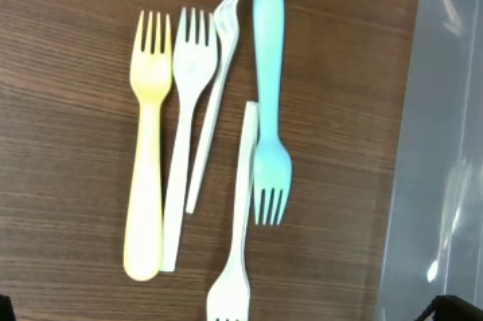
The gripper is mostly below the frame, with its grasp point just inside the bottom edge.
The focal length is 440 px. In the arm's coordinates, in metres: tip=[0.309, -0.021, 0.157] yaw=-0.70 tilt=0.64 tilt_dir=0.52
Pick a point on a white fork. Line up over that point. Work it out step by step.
White fork: at (229, 296)
Where the gripper would land: (154, 256)
Gap right in the picture ≈ 0.045 m
Gap up in the picture ≈ -0.024 m
Picture right, in the arm's axes = (cos(yaw), sin(yaw)) = (cos(-0.70), sin(-0.70)) = (0.765, -0.644)
Picture up, in the arm's axes = (-sin(yaw), cos(yaw)) = (0.644, 0.765)
Move = gap right · picture right + gap up · picture up = 0.045 · (0.765, -0.644) + (-0.024) · (0.644, 0.765) = (0.019, -0.047) m
Goal = tip + move = (0.309, -0.021) + (0.019, -0.047) = (0.328, -0.068) m
Length of the move = √(0.019² + (-0.047)²) = 0.051 m
Lined up before the move (within 0.02 m)? 0.051 ≥ 0.02, so no
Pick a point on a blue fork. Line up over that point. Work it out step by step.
Blue fork: at (273, 168)
Where the gripper would land: (154, 256)
Gap right in the picture ≈ 0.072 m
Gap up in the picture ≈ 0.054 m
Picture right, in the arm's axes = (cos(yaw), sin(yaw)) = (cos(-0.70), sin(-0.70)) = (0.765, -0.644)
Picture up, in the arm's axes = (-sin(yaw), cos(yaw)) = (0.644, 0.765)
Move = gap right · picture right + gap up · picture up = 0.072 · (0.765, -0.644) + 0.054 · (0.644, 0.765) = (0.090, -0.005) m
Goal = tip + move = (0.309, -0.021) + (0.090, -0.005) = (0.399, -0.026) m
Length of the move = √(0.090² + (-0.005)²) = 0.090 m
Lined up before the move (within 0.02 m)? 0.090 ≥ 0.02, so no
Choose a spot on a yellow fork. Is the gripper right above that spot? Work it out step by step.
Yellow fork: at (151, 54)
Where the gripper would land: (154, 256)
Gap right in the picture ≈ -0.006 m
Gap up in the picture ≈ 0.123 m
Picture right, in the arm's axes = (cos(yaw), sin(yaw)) = (cos(-0.70), sin(-0.70)) = (0.765, -0.644)
Picture up, in the arm's axes = (-sin(yaw), cos(yaw)) = (0.644, 0.765)
Move = gap right · picture right + gap up · picture up = -0.006 · (0.765, -0.644) + 0.123 · (0.644, 0.765) = (0.075, 0.098) m
Goal = tip + move = (0.309, -0.021) + (0.075, 0.098) = (0.384, 0.077) m
Length of the move = √(0.075² + 0.098²) = 0.123 m
Lined up (within 0.02 m)? 0.123 ≥ 0.02, so no
